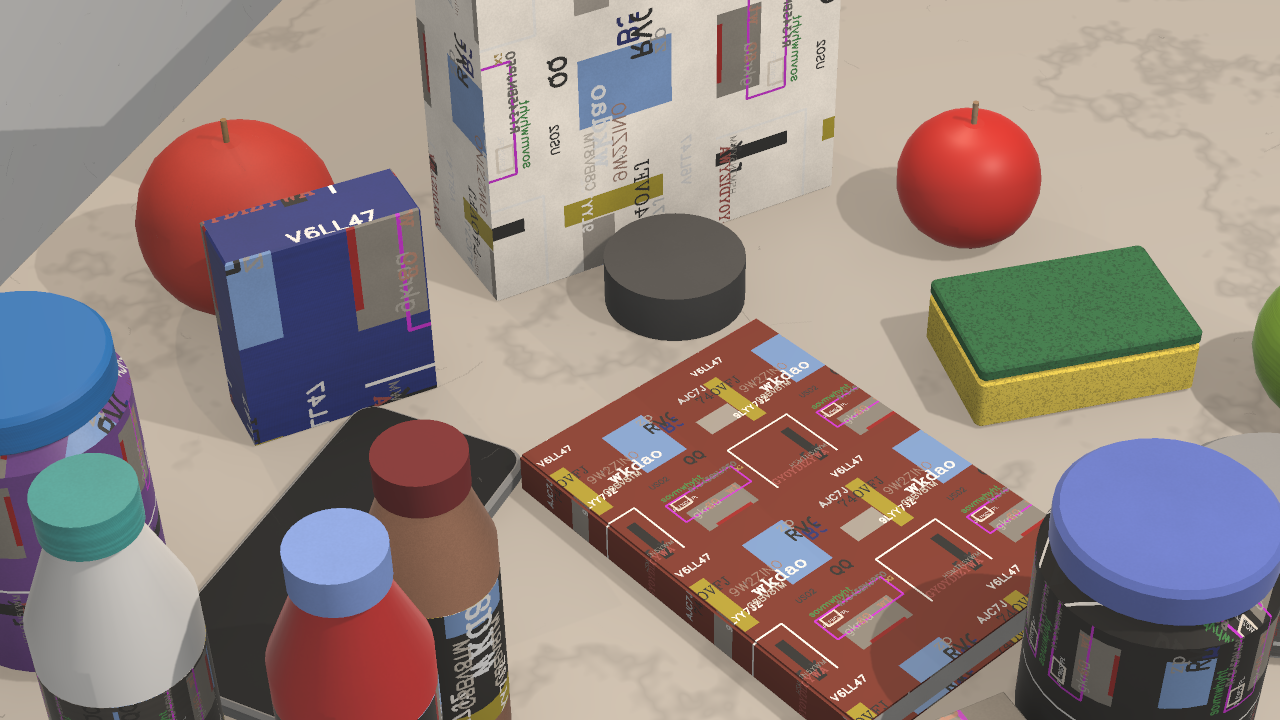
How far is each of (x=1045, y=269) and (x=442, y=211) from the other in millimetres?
254

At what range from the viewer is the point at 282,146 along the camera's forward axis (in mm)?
878

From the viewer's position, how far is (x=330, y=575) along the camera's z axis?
60.1cm

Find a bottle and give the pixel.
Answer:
(445, 560)

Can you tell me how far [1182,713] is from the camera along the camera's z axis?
2.222ft

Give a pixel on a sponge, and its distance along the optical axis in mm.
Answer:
[1062, 335], 846 mm

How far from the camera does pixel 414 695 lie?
628 millimetres

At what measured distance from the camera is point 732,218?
3.132 feet

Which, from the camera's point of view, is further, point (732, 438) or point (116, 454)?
point (732, 438)

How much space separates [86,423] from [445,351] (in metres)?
0.21

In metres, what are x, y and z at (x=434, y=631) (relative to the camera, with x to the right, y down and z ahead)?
(-0.063, 0.084, 0.683)

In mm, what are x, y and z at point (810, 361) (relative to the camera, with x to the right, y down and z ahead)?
(66, 1, 857)

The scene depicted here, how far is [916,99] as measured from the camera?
1.03 meters

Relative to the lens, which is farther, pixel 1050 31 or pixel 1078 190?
pixel 1050 31

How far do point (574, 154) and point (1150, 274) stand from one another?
23.4 cm

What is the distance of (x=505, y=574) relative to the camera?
31.26 inches

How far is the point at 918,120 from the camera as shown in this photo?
3.322 feet

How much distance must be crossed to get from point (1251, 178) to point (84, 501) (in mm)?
573

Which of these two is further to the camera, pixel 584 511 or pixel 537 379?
pixel 537 379
